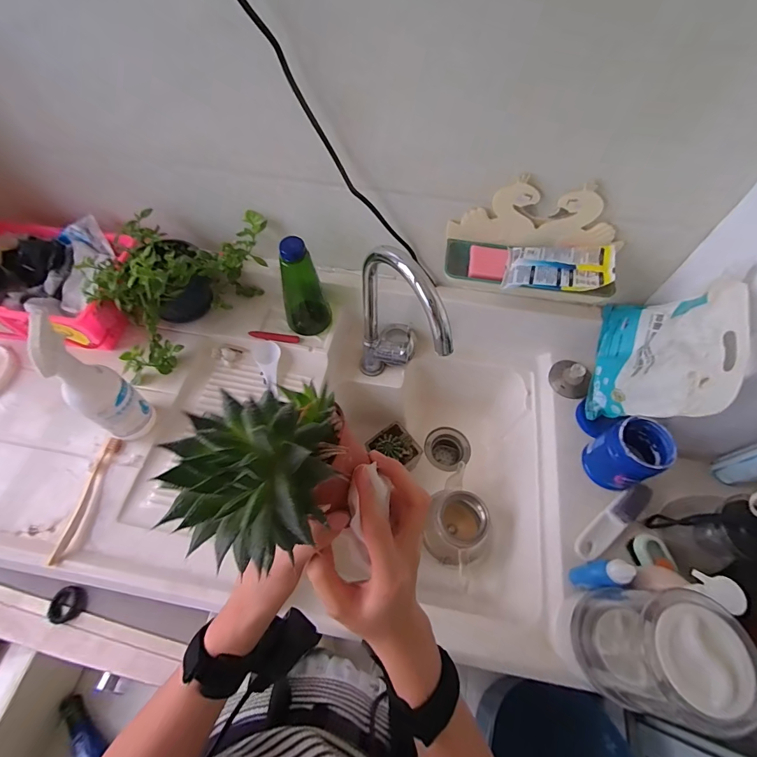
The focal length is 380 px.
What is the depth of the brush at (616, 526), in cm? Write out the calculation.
Edge pixels: (648, 486), (578, 556)
True span across the line of sight ~ 15.9 cm
Apparent span = sqrt((648 - 578)**2 + (556 - 486)**2) = 99 px
Depth = focal length * true span / apparent span = 380 * 15.9 / 99 = 61.0 cm
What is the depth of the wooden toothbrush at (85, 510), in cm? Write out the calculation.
Edge pixels: (115, 438), (51, 566)
True span across the line of sight ~ 21.8 cm
Apparent span = sqrt((115 - 51)**2 + (566 - 438)**2) = 143 px
Depth = focal length * true span / apparent span = 380 * 21.8 / 143 = 57.9 cm
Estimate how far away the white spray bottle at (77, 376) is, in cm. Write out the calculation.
Edge pixels: (26, 309), (154, 421)
True span across the line of sight ~ 24.3 cm
Apparent span = sqrt((154 - 26)**2 + (421 - 309)**2) = 170 px
Depth = focal length * true span / apparent span = 380 * 24.3 / 170 = 54.3 cm
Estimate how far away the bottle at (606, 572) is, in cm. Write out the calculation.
Edge pixels: (568, 577), (636, 571)
True span across the line of sight ~ 9.7 cm
Apparent span = sqrt((636 - 568)**2 + (577 - 571)**2) = 68 px
Depth = focal length * true span / apparent span = 380 * 9.7 / 68 = 54.2 cm
